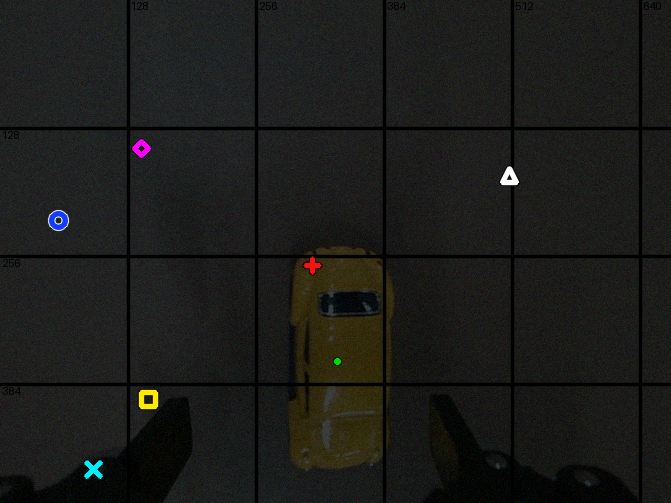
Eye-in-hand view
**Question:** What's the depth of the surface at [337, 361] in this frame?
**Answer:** About 6.9 inches

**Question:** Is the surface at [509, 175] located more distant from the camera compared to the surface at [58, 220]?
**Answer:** Yes

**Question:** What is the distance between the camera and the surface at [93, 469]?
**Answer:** About 4.0 inches

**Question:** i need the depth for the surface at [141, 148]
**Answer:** About 7.1 inches

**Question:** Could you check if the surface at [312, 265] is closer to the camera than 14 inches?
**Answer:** Yes

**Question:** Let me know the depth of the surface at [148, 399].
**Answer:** About 7.6 inches

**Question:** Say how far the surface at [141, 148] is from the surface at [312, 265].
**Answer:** About 3.6 inches

